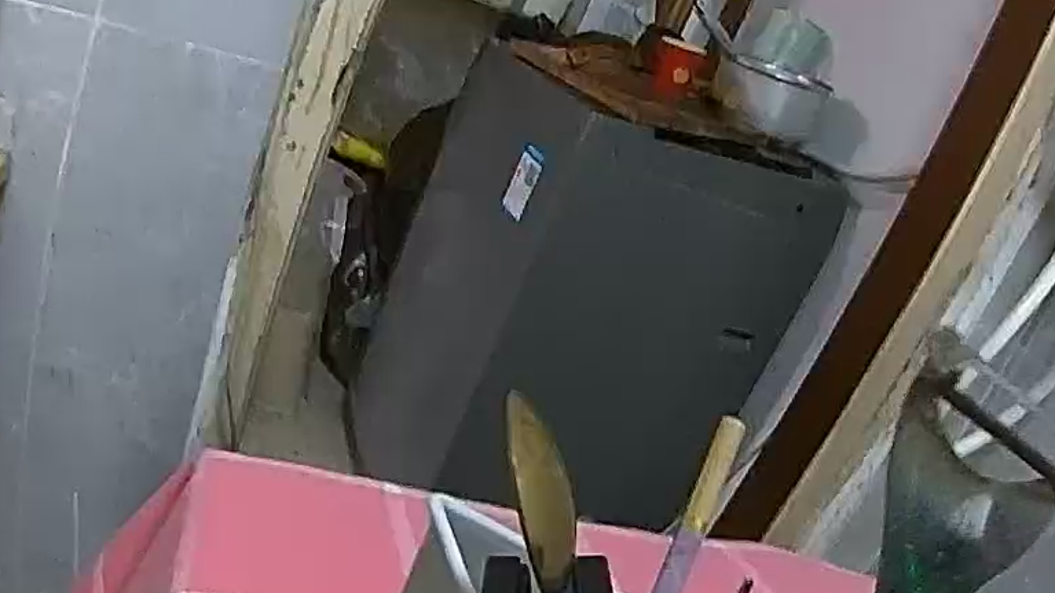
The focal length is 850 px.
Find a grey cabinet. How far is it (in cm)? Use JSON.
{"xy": [612, 277], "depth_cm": 116.9}
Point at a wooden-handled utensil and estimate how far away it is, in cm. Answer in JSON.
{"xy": [696, 524], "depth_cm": 20.8}
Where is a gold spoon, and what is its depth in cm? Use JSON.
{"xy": [539, 497], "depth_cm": 11.8}
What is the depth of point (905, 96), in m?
1.214
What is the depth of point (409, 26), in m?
1.771
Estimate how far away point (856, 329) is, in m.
0.995
